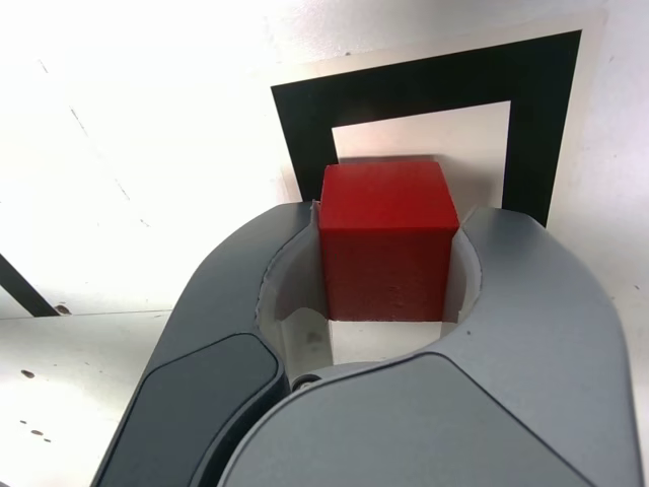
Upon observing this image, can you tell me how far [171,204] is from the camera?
0.176 m

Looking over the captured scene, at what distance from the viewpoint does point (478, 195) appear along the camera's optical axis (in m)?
0.157

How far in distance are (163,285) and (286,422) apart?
0.175 metres

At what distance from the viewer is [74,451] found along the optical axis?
1.283 ft

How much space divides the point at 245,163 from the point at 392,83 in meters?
0.064

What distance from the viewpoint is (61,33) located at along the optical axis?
0.438 feet

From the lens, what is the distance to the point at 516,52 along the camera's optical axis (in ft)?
0.402

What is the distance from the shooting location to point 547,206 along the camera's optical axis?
15.6 centimetres

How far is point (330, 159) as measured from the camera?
0.503 ft

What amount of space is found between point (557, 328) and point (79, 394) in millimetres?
348

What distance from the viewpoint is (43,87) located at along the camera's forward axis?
147 millimetres

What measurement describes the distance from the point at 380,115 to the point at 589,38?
0.216 ft

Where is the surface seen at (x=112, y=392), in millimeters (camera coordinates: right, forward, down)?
(-159, 299, 113)

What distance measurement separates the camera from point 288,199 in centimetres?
16.8

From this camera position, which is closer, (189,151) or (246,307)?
(246,307)

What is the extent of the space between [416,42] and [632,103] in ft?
0.245

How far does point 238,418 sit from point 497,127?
0.127 m

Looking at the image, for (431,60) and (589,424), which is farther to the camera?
(431,60)

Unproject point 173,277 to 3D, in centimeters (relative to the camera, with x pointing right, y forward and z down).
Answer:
(-7.7, 20.7, 1.8)

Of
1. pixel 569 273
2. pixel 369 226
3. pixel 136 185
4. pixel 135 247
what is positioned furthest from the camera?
pixel 135 247

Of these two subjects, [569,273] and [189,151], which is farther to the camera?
[189,151]

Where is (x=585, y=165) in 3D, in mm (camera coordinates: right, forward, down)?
(97, 144, -29)

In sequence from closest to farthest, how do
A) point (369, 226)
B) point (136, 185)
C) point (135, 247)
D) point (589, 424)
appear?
1. point (589, 424)
2. point (369, 226)
3. point (136, 185)
4. point (135, 247)
